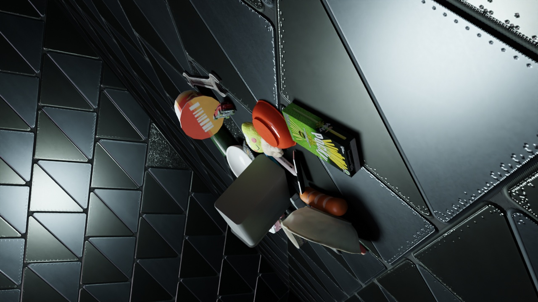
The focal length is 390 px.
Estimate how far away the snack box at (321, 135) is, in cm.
66.4
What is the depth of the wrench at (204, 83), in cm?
103.0
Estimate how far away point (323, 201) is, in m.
0.85
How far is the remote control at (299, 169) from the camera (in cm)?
87.5
